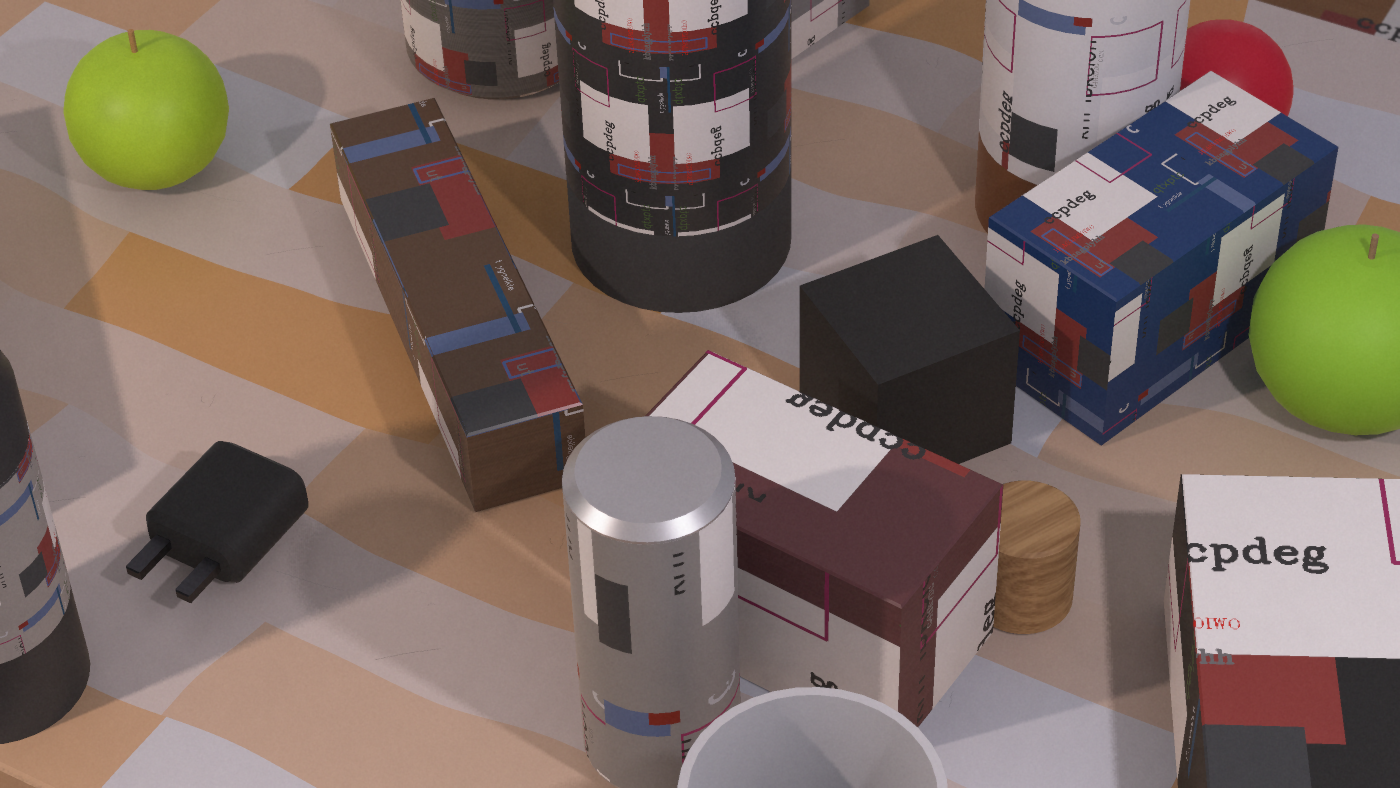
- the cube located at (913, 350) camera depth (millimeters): 1037
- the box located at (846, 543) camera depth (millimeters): 948
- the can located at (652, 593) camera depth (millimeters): 895
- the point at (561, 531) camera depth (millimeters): 1058
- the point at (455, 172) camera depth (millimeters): 1137
